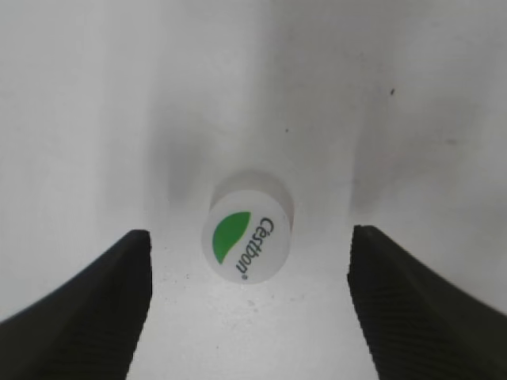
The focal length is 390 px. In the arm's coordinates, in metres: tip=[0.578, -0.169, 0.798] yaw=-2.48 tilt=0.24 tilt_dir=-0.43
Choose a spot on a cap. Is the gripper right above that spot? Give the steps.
Cap: at (247, 236)
Where the gripper would land: (254, 242)
Error right in the image ≈ -0.003 m
Error up in the image ≈ 0.002 m
Image right, in the arm's axes = (cos(yaw), sin(yaw)) = (cos(-2.48), sin(-2.48)) = (-0.789, -0.614)
Image up, in the arm's axes = (-sin(yaw), cos(yaw)) = (0.614, -0.789)
Move = error right · image right + error up · image up = -0.003 · (-0.789, -0.614) + 0.002 · (0.614, -0.789) = (0.004, 0.000) m
Target = tip + move = (0.578, -0.169) + (0.004, 0.000) = (0.582, -0.169) m
Distance to move = √(0.004² + 0.000²) = 0.004 m
Lined up (within 0.02 m)? 0.004 < 0.02, so yes
